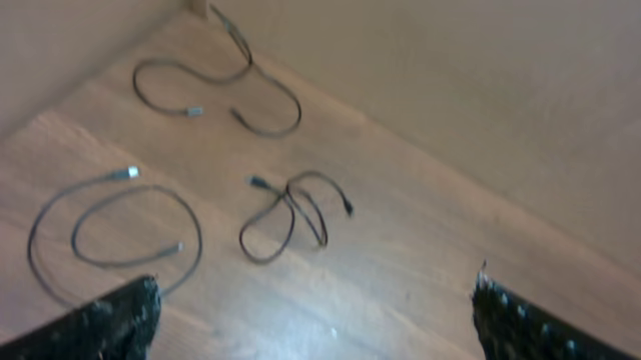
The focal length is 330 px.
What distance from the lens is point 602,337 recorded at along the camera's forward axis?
658 millimetres

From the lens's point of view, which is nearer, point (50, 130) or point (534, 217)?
point (50, 130)

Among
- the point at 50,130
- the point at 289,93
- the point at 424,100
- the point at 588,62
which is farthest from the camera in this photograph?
the point at 289,93

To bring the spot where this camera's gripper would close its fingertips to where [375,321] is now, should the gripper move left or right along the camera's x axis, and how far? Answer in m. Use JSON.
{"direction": "right", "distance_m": 0.092}

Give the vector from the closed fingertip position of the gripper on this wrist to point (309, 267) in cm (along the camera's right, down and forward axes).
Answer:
(-1.9, 11.7, 46.9)

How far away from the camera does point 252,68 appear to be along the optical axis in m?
0.730

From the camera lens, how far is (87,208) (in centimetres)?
51.0

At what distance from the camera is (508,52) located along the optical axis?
534 millimetres

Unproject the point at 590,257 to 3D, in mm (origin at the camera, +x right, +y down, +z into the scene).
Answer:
(626, 179, 749)

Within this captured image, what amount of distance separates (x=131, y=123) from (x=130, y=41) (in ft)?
0.690

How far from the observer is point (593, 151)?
1.948 feet

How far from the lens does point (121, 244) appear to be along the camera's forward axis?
0.501 m

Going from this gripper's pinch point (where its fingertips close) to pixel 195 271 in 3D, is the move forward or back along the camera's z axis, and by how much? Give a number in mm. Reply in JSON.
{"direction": "forward", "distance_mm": 417}

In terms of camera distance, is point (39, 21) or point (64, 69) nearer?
point (39, 21)

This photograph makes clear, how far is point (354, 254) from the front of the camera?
0.596 meters

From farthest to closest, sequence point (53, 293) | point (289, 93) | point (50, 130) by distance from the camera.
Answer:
point (289, 93)
point (50, 130)
point (53, 293)

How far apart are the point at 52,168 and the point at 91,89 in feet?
0.563

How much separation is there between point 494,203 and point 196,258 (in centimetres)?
64.1

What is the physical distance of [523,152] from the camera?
660mm

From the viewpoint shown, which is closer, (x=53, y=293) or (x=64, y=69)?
(x=53, y=293)

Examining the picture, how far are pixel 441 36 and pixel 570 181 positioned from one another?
1.331ft

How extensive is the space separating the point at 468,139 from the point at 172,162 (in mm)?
595

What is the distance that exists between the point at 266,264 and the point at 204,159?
8.88 inches

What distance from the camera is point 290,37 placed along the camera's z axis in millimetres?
700

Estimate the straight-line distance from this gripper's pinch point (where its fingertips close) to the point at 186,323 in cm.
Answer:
46.6

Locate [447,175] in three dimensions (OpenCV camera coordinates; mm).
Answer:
(287, -12, 743)

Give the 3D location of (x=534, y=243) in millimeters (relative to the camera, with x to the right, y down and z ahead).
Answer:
(476, 141, 721)
